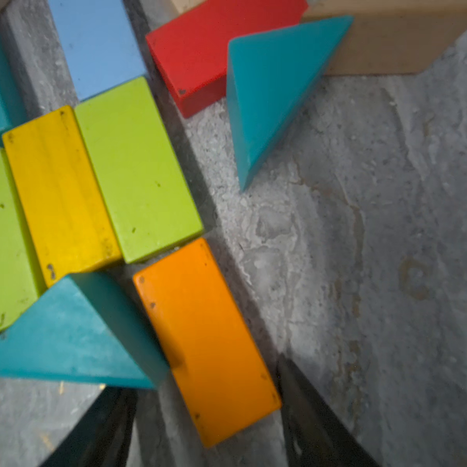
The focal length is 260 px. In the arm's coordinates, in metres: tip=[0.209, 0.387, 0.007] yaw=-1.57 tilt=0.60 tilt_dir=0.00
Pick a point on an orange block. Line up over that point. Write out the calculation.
Orange block: at (201, 336)
Spot straight below the gripper: (210, 377)
Error right in the picture ≈ -0.003 m
Error up in the picture ≈ 0.017 m
Picture right, in the arm's axes = (cos(yaw), sin(yaw)) = (cos(-1.57), sin(-1.57)) = (0.001, -1.000)
Picture up, in the arm's axes = (-sin(yaw), cos(yaw)) = (1.000, 0.001)
Move = error right × picture right + error up × picture up = -0.003 × (0.001, -1.000) + 0.017 × (1.000, 0.001) = (0.017, 0.003) m
New position = tip + move = (0.209, 0.387) + (0.017, 0.003) = (0.226, 0.390) m
Length of the move = √(0.017² + 0.003²) = 0.017 m
Lined up already (within 0.02 m)? 0.017 < 0.02, so yes
